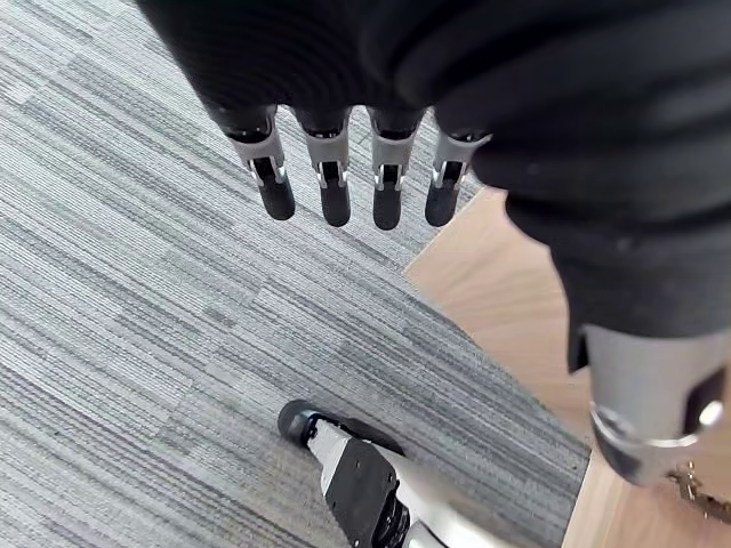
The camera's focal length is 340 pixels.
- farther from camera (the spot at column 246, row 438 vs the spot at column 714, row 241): the spot at column 246, row 438
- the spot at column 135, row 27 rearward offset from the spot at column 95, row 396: 146 mm
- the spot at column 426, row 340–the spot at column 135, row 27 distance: 732 mm
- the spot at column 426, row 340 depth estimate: 551 mm
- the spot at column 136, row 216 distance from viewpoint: 517 mm
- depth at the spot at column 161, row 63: 589 mm
